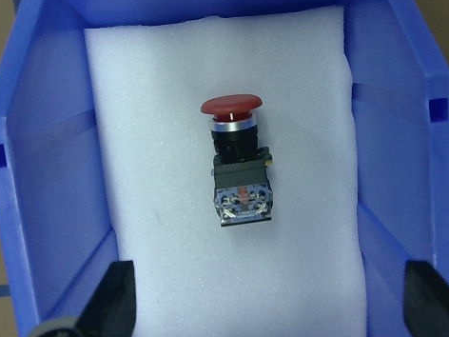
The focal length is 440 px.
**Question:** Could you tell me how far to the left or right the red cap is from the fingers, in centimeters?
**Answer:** left by 1.9

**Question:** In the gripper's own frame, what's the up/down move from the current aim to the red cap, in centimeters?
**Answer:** up by 4.7

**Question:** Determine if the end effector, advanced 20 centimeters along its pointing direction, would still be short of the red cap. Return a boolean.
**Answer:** False

